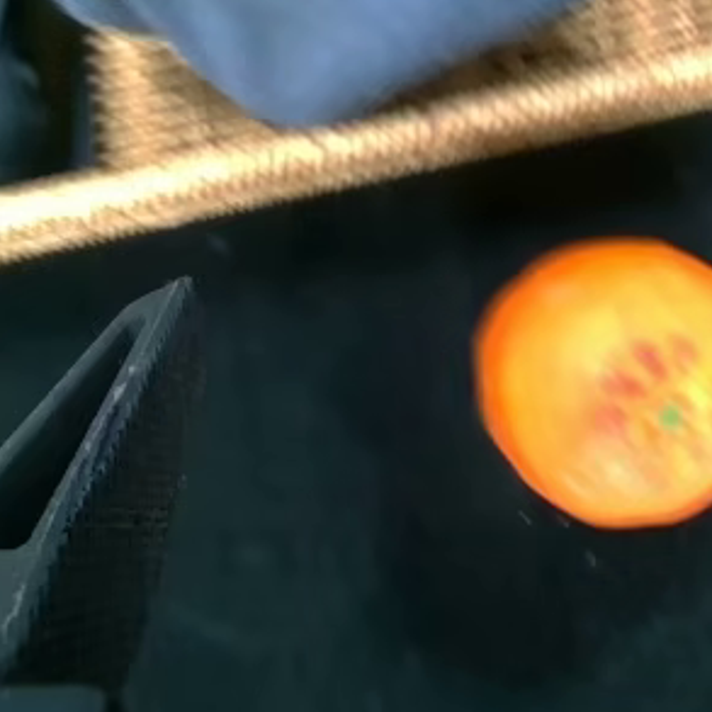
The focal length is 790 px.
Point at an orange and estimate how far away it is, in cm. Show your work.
Pixel: (625, 387)
Edges: (539, 260), (711, 501)
Size in pixels = √((711 - 539)² + (501 - 260)²) = 296 px
Actual size ≈ 6.9 cm
Depth = focal length × actual size / size in pixels = 790 × 6.9 / 296 = 18.4 cm
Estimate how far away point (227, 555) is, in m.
0.224
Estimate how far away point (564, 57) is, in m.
0.229
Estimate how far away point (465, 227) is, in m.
0.231
